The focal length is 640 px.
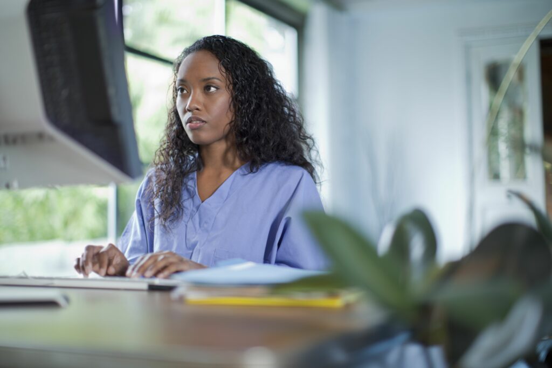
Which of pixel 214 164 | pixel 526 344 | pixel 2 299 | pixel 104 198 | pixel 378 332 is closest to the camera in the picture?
pixel 526 344

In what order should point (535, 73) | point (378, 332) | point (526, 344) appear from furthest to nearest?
1. point (535, 73)
2. point (378, 332)
3. point (526, 344)

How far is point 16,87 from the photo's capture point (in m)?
0.80

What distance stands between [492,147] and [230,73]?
356 centimetres

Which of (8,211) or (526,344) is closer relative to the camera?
(526,344)

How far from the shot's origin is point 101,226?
20.0 feet

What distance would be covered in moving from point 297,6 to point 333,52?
1.61 ft

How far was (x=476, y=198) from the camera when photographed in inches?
197

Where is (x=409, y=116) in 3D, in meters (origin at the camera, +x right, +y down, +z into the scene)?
(1.13, -0.57, 5.41)

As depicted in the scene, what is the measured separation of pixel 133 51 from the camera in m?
3.52

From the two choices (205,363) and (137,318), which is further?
(137,318)

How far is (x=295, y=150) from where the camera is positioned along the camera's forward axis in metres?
1.81

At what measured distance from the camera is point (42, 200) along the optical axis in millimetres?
5863

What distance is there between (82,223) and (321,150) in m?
2.42

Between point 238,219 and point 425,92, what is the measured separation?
13.6 feet

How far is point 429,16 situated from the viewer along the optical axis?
535 cm

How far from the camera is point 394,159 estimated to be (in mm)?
5379

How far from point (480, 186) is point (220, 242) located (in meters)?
3.90

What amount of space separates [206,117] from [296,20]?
12.0 ft

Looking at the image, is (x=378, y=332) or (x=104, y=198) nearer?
(x=378, y=332)

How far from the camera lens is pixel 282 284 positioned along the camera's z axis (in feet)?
1.62

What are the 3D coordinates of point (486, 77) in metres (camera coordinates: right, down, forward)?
(1.66, -0.84, 5.05)

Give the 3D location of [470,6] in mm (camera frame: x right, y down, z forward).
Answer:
(1567, -1435, 5184)
